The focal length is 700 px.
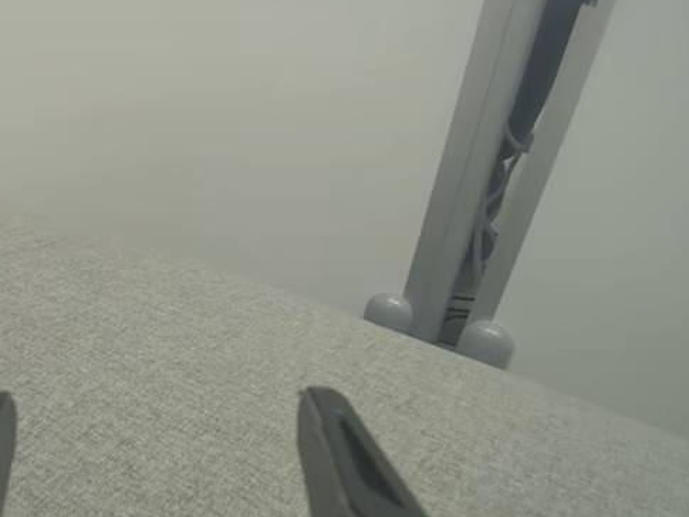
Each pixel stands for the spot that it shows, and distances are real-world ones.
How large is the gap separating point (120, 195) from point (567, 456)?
20.99 inches

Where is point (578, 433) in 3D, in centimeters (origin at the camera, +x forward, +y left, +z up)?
(25.9, -7.7, -6.0)

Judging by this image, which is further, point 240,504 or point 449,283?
point 449,283

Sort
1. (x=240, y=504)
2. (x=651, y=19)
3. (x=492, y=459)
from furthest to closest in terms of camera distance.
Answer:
(x=651, y=19), (x=492, y=459), (x=240, y=504)

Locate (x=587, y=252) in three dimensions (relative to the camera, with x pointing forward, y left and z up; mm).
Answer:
(545, -160, 2)

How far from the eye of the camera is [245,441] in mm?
207

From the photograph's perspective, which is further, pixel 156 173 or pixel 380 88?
pixel 156 173

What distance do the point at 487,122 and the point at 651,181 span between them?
107 mm

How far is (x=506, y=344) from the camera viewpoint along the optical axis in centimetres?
58.6

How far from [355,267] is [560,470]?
14.96 inches

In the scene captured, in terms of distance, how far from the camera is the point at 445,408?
0.254 metres

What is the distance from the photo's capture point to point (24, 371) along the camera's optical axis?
0.214m

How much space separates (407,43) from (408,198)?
109 millimetres

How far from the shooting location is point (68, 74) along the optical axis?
652 millimetres

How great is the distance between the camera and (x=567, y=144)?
0.529 metres

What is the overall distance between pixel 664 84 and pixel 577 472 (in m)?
0.332

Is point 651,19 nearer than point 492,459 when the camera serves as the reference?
No

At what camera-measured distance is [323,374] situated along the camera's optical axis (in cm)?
25.8

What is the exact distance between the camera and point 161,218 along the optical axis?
2.178 ft

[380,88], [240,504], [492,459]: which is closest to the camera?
[240,504]

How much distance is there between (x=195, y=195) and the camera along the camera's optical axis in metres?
0.640

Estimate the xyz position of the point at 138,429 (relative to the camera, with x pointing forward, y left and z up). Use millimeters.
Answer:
(200, 60, -51)

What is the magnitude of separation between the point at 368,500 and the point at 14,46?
0.710 metres
